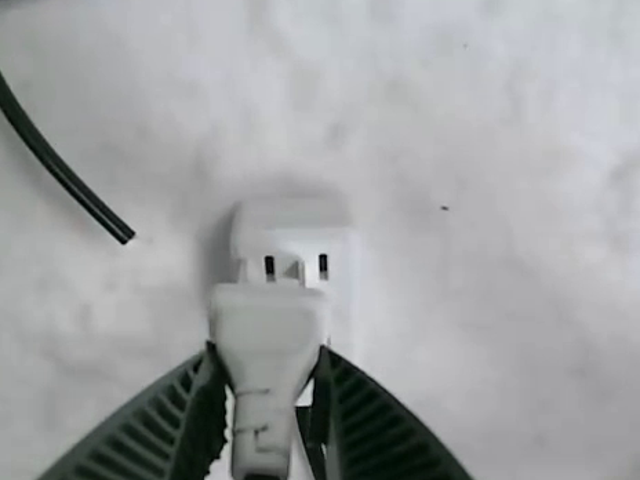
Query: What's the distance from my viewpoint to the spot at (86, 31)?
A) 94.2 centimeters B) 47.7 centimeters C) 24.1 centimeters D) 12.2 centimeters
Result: D)
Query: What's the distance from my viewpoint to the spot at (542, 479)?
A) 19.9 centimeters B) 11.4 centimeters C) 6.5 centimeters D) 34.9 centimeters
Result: A)
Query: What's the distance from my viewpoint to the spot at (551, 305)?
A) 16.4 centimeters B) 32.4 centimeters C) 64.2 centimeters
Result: A)
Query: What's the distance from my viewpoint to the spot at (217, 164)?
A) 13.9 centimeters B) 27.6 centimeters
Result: A)
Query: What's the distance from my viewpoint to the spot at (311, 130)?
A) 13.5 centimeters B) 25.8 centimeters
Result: A)
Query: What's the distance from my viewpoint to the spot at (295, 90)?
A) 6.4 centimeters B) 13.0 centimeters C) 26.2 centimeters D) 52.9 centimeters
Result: B)
